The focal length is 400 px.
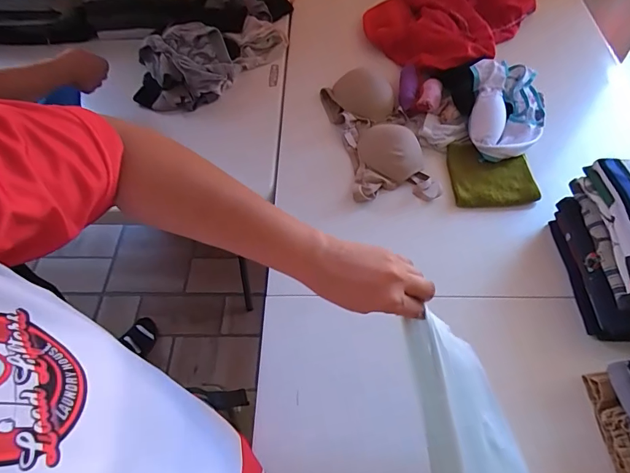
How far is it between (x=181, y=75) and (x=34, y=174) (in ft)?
2.16

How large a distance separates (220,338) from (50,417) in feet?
3.92

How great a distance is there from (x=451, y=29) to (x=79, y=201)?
2.772ft

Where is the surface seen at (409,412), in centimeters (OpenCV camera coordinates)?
(13.0, 24.3, 55.3)

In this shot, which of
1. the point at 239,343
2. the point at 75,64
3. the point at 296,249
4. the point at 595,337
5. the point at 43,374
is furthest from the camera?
the point at 239,343

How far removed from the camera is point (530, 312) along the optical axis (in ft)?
2.04

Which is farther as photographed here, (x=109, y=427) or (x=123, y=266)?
(x=123, y=266)

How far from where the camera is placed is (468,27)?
88.3cm

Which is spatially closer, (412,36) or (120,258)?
(412,36)

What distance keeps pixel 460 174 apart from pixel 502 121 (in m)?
0.13

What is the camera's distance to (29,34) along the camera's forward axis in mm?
980

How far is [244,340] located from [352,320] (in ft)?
2.66

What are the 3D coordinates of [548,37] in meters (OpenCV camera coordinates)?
(0.622, -0.528, 1.067)

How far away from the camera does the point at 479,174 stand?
742mm

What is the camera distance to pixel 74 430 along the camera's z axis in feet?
0.66

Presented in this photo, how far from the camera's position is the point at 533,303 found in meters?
0.62

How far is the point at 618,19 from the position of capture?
1.10 m

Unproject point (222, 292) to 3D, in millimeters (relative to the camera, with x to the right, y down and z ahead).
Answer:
(-329, 198, 1428)

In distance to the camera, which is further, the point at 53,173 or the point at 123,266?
the point at 123,266

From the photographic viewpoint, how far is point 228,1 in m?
0.92

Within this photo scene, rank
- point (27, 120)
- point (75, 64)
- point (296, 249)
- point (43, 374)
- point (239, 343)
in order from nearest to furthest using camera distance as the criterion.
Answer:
point (43, 374)
point (27, 120)
point (296, 249)
point (75, 64)
point (239, 343)

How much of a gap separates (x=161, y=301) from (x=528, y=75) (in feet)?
4.18

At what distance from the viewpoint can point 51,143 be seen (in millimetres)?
277
